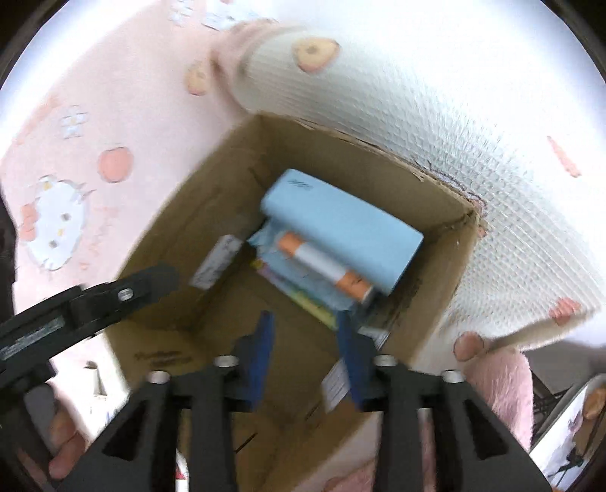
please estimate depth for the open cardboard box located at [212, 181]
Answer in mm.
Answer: The camera is 206 mm from the open cardboard box located at [212, 181].
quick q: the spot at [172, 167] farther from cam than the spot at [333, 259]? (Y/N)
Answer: Y
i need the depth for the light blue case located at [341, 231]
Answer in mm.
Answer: 188 mm from the camera.
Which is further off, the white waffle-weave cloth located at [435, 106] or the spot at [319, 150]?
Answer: The spot at [319, 150], it's more distant.
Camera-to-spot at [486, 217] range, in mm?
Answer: About 155 mm from the camera.
